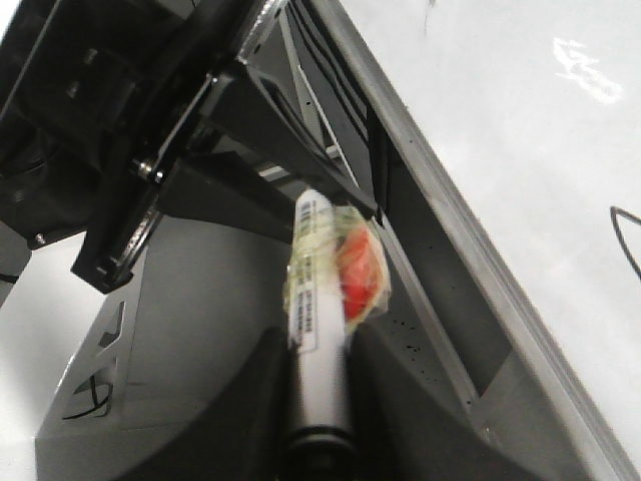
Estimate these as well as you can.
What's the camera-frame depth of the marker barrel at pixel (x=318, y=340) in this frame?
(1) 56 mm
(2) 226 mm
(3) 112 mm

3

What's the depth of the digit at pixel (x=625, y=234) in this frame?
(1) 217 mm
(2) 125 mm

1

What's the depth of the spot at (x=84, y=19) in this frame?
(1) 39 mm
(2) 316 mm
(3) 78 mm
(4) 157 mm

4

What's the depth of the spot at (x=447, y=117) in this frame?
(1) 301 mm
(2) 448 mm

1

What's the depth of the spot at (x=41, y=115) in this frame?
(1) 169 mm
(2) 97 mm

1

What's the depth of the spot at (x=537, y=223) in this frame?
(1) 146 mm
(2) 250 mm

2

